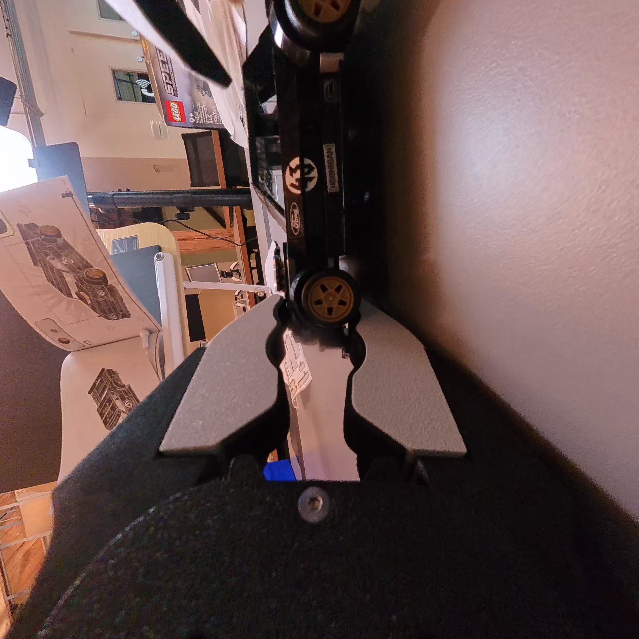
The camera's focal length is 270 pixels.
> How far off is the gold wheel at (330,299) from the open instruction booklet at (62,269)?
13.5 inches
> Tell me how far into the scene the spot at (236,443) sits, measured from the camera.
2.5 inches
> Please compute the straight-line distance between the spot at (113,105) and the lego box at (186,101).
203.3 inches
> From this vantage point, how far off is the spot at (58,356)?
14.1 inches
